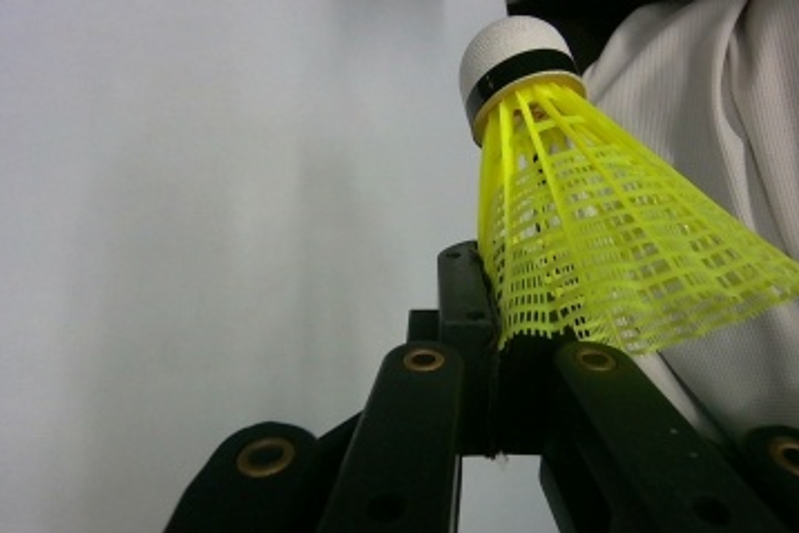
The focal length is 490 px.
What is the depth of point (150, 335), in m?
0.235
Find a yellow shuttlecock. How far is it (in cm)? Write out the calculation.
Pixel: (623, 262)
Edge pixels: (501, 314), (653, 153)
Size in pixels = sqrt((653 - 501)^2 + (314 - 153)^2) = 221 px
Actual size: about 4.0 cm
Distance = focal length * actual size / size in pixels = 490 * 4.0 / 221 = 8.9 cm
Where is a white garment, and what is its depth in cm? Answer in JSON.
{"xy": [755, 85], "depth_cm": 27.1}
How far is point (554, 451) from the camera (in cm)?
7.8
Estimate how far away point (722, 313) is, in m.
0.076
